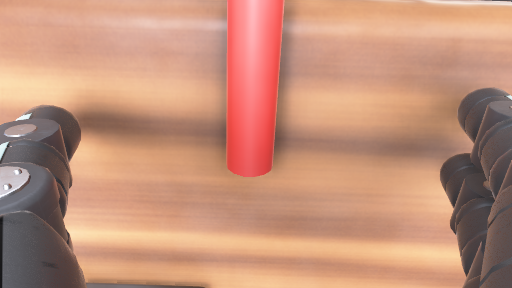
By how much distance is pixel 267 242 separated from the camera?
0.221 metres

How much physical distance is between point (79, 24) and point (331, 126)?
0.436ft

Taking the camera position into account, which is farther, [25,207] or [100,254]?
[100,254]

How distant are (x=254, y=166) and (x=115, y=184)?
89 mm

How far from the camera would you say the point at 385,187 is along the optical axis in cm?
20.1

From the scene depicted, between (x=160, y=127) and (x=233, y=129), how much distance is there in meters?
0.046

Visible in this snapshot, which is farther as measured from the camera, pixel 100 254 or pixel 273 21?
pixel 100 254

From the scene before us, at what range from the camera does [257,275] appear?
0.766 feet

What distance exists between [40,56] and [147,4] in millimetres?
59

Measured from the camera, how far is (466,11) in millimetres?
165

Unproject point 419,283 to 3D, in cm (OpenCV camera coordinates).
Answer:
(10.9, 9.3, 23.4)

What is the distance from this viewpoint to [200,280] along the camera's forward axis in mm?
236

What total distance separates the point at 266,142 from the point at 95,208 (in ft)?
0.387

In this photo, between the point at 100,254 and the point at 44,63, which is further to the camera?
the point at 100,254

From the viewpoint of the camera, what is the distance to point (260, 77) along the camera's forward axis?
0.150 meters

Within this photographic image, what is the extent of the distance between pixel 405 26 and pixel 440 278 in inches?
6.60

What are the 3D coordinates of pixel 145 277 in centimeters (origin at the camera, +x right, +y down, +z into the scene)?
(-7.4, 9.0, 23.6)

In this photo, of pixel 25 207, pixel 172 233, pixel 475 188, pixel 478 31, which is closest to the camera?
pixel 25 207

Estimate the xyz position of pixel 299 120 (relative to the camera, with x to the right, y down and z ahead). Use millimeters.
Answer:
(23, -12, 184)

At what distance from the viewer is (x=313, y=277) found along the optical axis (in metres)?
0.233

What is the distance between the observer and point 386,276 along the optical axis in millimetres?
232

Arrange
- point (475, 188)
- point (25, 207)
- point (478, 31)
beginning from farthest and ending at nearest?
1. point (478, 31)
2. point (475, 188)
3. point (25, 207)

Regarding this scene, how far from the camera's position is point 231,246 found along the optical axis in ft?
0.731
